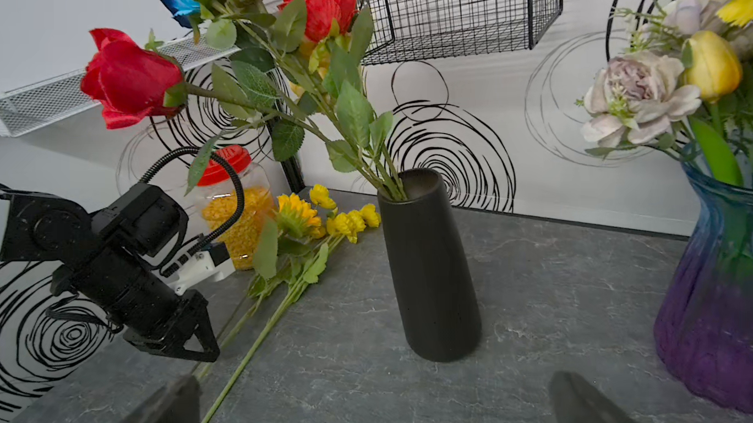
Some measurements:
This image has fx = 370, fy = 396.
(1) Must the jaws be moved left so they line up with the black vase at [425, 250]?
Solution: No.
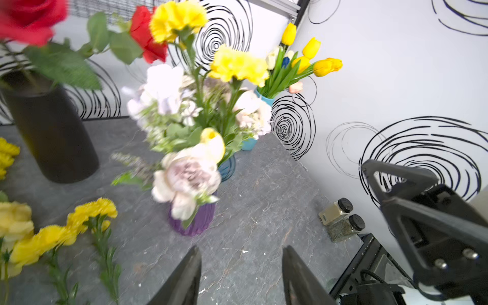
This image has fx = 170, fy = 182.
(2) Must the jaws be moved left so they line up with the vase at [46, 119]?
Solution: Yes.
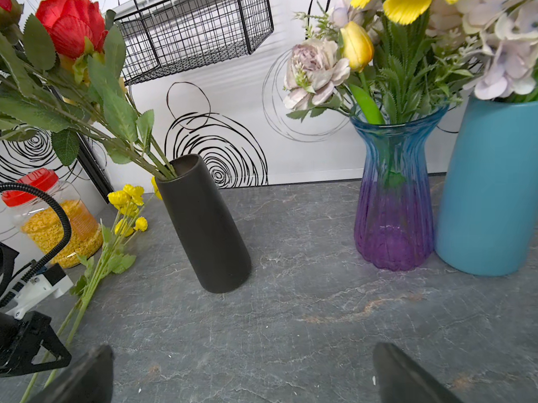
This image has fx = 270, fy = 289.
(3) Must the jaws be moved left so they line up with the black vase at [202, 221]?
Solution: Yes.
